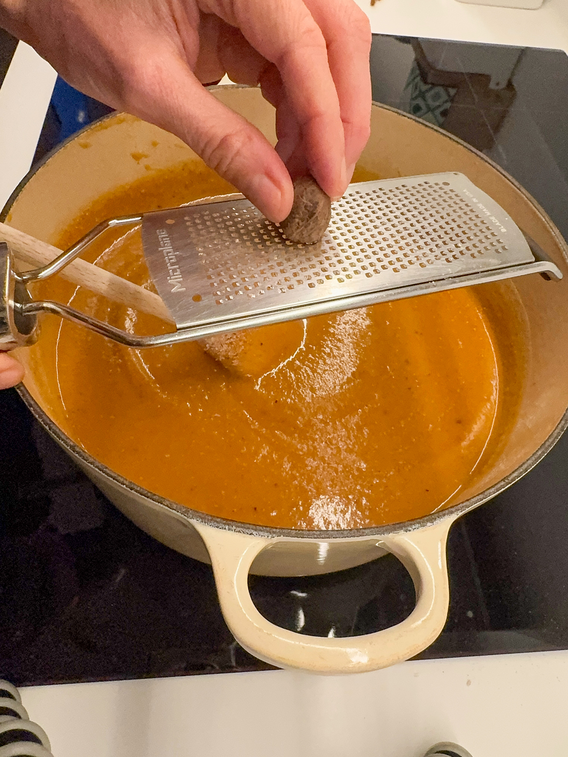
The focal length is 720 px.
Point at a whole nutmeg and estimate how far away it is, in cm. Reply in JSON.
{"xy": [307, 212], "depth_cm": 24.4}
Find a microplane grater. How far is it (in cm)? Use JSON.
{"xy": [347, 257], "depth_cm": 25.0}
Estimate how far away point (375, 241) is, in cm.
25.7
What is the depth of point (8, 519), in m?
0.262
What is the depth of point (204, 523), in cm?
19.7
